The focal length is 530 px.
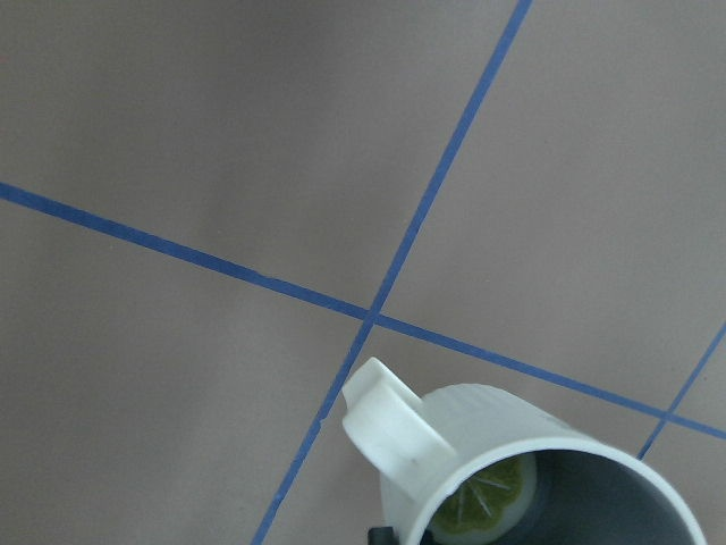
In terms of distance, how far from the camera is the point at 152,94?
32.7cm

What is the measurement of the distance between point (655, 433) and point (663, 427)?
11 millimetres

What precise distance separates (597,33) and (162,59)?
1.038 feet

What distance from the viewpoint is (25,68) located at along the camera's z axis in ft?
0.99

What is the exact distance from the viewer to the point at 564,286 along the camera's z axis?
0.48m

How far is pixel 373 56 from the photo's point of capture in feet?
1.18

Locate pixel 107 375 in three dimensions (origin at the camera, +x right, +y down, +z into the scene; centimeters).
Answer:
(-18.4, 7.2, 37.9)

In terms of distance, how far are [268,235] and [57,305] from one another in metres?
0.15

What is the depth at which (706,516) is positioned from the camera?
0.69m

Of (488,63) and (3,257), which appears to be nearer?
(3,257)

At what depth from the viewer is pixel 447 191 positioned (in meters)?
0.41

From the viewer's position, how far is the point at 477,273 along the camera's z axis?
44.6 centimetres

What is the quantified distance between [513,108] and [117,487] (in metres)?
0.43

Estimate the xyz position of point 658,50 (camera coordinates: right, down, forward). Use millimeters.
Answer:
(238, -182, 424)

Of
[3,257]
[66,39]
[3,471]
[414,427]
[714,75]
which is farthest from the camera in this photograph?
[714,75]

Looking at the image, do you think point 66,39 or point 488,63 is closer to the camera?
point 66,39

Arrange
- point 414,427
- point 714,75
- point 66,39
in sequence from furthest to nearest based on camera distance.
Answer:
point 714,75 > point 66,39 > point 414,427

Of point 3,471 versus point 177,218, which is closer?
point 177,218

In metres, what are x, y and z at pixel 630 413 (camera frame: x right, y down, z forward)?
(0.288, 0.150, 0.570)

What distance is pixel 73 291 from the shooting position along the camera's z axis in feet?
1.16

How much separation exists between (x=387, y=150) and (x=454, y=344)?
18.3 centimetres

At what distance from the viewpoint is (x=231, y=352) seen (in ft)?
1.32

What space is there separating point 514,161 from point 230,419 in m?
0.31
